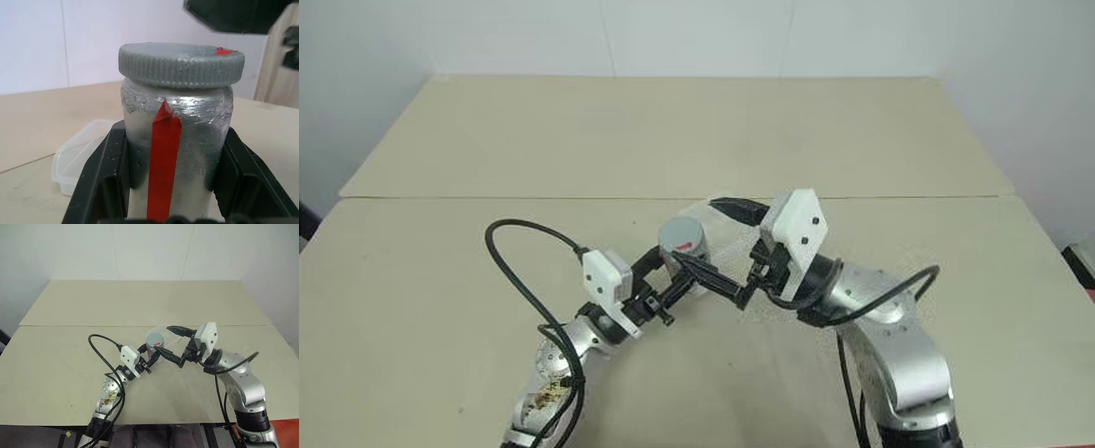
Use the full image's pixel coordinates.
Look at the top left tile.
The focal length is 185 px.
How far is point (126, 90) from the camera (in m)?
0.066
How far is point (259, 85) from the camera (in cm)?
102.6
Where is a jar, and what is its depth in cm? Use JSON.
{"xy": [175, 140], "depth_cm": 6.1}
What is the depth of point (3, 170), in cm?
21.2
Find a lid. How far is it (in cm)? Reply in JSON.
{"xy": [180, 63], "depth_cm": 5.5}
